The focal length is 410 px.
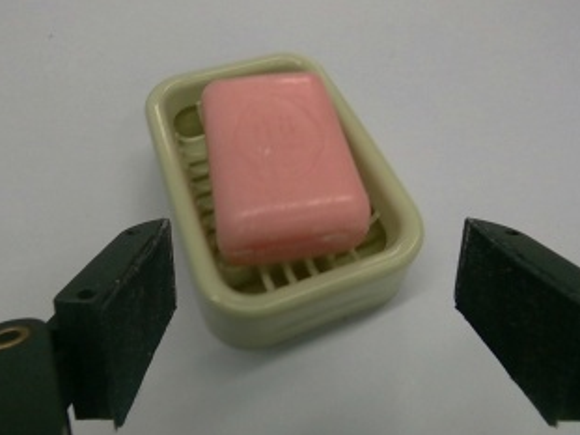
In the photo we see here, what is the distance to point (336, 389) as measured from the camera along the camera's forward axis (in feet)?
0.480

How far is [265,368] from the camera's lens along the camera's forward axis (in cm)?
14.9

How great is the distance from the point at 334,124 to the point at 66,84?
164 millimetres

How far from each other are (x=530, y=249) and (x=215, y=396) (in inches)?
4.39

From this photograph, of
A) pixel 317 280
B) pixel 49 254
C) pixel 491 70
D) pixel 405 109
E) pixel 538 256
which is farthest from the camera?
pixel 491 70

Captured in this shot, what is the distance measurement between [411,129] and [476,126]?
0.036m

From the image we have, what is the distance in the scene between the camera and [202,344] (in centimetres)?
15.2

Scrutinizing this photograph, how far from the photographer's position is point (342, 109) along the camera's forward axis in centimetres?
18.0

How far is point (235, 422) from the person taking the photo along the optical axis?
13.9 cm

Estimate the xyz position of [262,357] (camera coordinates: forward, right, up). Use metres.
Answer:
(0.151, -0.011, -0.052)

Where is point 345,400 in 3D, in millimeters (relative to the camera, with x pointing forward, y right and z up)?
(144, 20, -65)

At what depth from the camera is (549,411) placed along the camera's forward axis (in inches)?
2.93

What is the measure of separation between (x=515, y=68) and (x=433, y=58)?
1.94 inches

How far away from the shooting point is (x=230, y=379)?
0.146m

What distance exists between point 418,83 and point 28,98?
0.221m

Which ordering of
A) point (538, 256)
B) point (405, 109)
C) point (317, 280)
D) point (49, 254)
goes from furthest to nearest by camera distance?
1. point (405, 109)
2. point (49, 254)
3. point (317, 280)
4. point (538, 256)

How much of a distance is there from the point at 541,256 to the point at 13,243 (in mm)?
191

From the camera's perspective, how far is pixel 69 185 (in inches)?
7.38

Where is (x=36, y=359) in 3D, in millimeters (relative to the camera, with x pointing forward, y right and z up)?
(58, -38, -21)

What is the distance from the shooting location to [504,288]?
85 mm

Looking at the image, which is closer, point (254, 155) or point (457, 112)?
point (254, 155)

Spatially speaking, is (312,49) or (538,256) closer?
(538,256)

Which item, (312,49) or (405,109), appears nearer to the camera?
(405,109)
